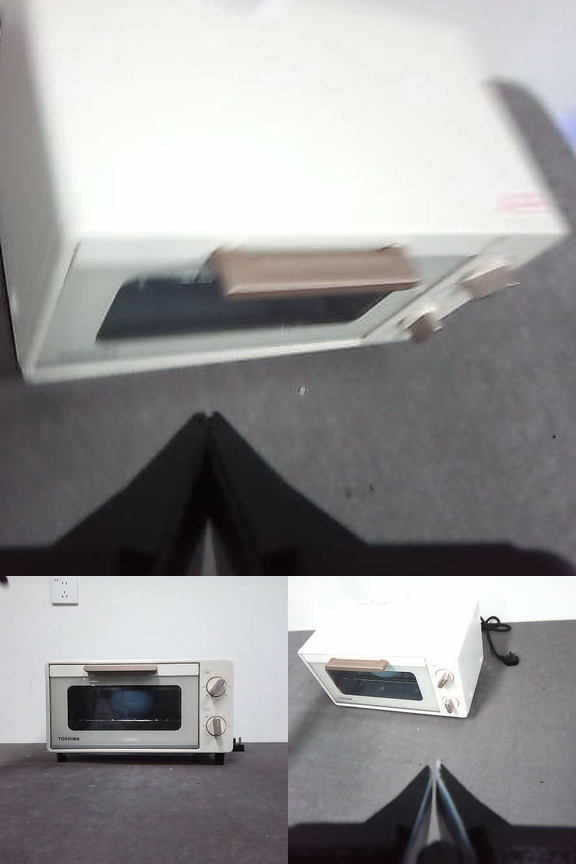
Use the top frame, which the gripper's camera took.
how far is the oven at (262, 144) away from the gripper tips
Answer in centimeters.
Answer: 25.7 centimetres.
